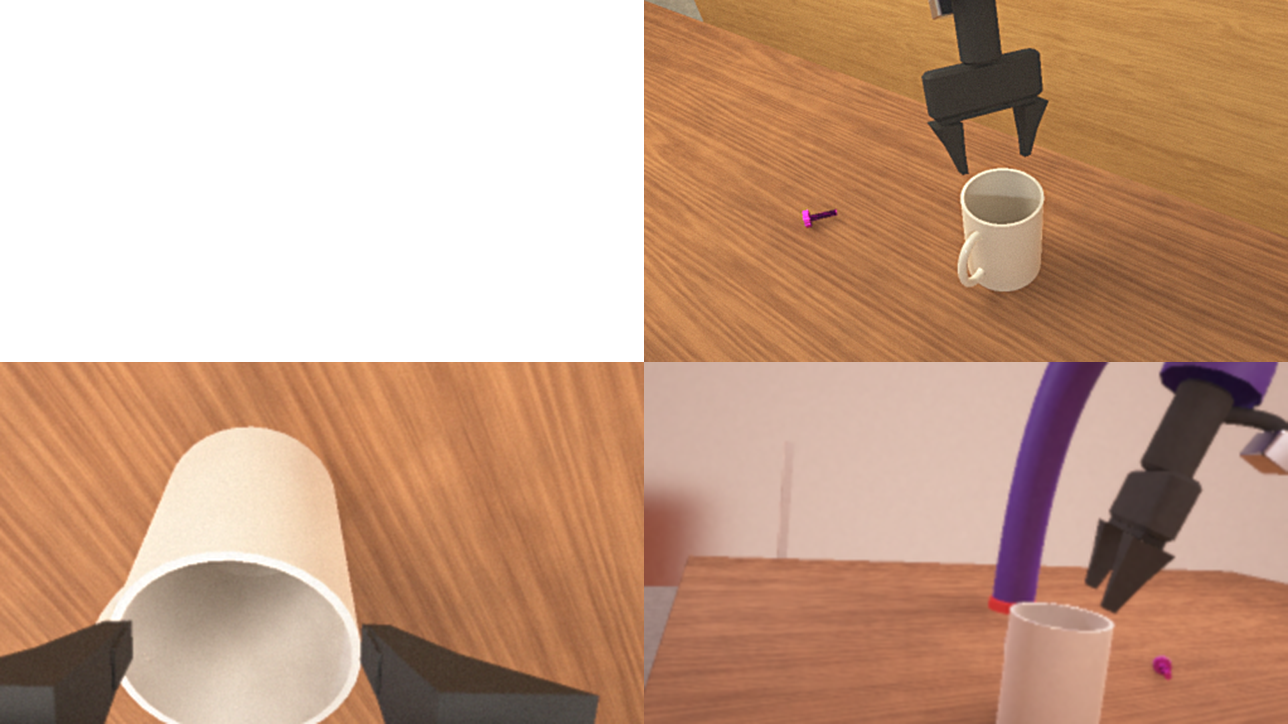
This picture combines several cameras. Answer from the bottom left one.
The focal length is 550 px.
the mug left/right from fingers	Left by 0.1 in
